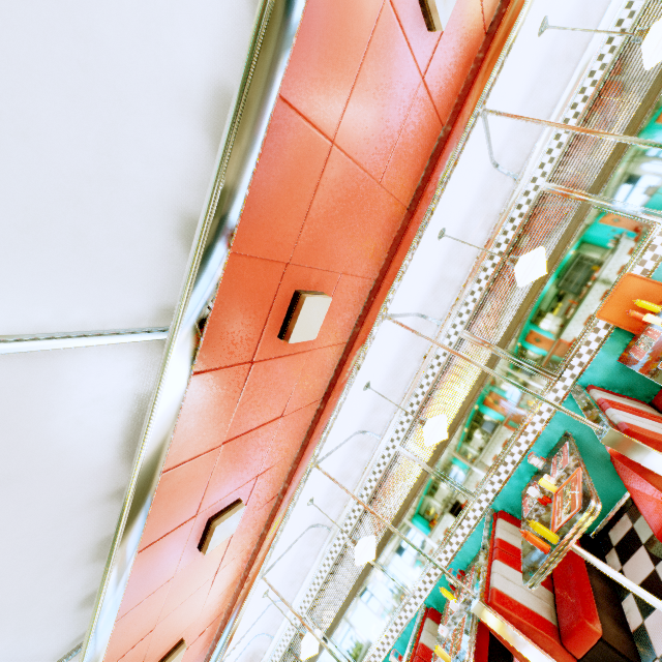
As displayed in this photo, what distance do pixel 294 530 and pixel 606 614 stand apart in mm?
3556

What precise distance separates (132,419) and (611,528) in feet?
17.0

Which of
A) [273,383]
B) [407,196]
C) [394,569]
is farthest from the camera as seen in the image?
[394,569]

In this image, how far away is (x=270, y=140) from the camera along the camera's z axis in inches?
55.6

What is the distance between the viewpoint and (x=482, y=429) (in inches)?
178

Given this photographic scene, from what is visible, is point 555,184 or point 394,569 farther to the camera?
point 394,569

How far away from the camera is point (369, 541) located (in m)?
4.27

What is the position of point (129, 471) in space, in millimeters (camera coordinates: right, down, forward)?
(-922, 643, 1518)

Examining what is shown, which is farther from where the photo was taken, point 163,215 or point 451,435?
point 451,435

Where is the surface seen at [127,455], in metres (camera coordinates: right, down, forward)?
(-0.90, 0.55, 1.46)

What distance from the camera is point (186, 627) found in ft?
11.3

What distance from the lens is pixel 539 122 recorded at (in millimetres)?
2676

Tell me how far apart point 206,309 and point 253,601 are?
5553 millimetres

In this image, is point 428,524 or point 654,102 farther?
point 428,524

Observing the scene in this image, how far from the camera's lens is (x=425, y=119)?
94.6 inches

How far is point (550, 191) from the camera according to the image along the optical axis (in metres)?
3.96

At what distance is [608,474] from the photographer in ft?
12.6

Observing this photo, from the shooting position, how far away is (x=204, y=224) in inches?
44.0

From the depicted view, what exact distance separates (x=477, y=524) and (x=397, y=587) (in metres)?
1.82

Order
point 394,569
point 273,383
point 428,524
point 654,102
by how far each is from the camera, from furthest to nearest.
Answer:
point 394,569 → point 428,524 → point 654,102 → point 273,383

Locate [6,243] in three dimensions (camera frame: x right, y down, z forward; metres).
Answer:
(-0.79, -0.21, 0.80)

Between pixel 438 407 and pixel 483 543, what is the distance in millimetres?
1685

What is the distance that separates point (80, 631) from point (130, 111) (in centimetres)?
254
